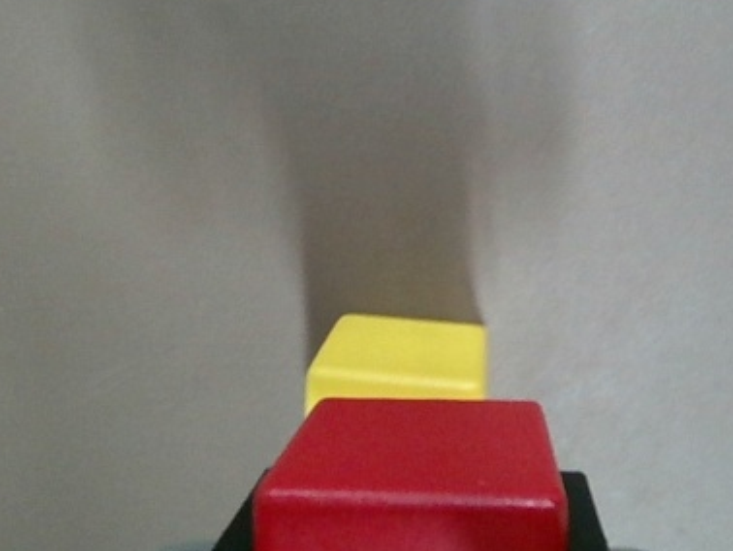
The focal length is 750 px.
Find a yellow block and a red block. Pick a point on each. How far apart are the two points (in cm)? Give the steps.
Yellow block: at (373, 357), depth ≈ 22.6 cm
Red block: at (412, 520), depth ≈ 11.5 cm
Offset in the image plane ≈ 2.3 cm
Depth offset = 22.6 - 11.5 = 11.1 cm
Distance = √(offset in the image plane² + depth offset²) = √(2.3² + 11.1²) = 11.3 cm
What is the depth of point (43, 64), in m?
0.241
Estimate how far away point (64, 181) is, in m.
0.250
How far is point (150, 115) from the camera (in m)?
0.243
